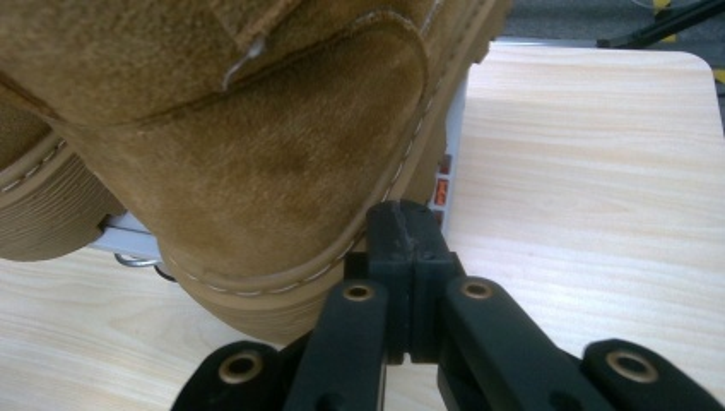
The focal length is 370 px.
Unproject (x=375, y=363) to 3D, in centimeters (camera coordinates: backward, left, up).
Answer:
(-5.5, -0.2, -2.4)

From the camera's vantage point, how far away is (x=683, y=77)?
0.344 m

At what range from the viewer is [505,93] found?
1.201ft

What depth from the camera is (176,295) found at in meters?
0.339

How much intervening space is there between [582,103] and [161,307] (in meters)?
0.434

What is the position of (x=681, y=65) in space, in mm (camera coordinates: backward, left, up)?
(-350, -303, 132)

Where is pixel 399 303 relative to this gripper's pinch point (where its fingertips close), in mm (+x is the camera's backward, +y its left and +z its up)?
(30, 1, -15)

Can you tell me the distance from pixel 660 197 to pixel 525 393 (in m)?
0.343

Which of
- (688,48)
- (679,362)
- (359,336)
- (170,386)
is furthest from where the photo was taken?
(688,48)

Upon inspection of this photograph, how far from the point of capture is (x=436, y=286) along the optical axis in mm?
82

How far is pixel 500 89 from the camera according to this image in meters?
0.369

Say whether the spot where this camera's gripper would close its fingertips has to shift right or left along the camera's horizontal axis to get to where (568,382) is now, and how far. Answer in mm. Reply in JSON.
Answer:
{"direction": "right", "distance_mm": 20}

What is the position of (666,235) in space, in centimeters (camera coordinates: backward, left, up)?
(-29.4, -24.3, -2.4)

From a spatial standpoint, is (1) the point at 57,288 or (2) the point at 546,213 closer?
(2) the point at 546,213

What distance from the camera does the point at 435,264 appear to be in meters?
0.082

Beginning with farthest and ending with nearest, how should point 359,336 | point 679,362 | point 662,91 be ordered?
1. point 662,91
2. point 679,362
3. point 359,336

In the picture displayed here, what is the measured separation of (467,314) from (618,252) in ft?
0.970

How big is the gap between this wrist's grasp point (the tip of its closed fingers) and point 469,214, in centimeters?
23.2

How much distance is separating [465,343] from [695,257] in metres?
0.326

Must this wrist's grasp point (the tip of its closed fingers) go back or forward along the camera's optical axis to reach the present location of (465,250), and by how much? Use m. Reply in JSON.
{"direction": "forward", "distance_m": 0.204}

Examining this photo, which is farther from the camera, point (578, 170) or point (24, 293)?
point (24, 293)

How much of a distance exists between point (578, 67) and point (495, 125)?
0.106 meters

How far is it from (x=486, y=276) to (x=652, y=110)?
8.64 inches

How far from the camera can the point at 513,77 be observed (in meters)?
0.371

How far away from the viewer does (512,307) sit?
0.068 metres

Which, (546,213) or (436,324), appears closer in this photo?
(436,324)

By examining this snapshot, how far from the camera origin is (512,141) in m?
0.346
